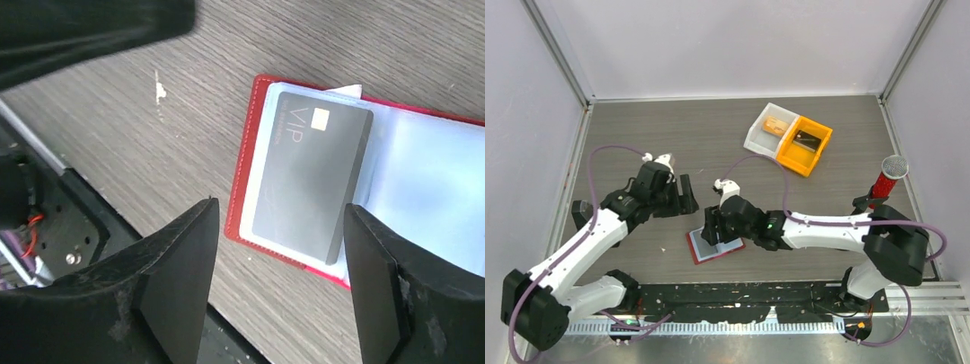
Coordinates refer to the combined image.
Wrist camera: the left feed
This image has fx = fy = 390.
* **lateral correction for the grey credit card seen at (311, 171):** Right
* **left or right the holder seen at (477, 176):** Right
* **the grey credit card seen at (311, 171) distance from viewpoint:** 0.212 m
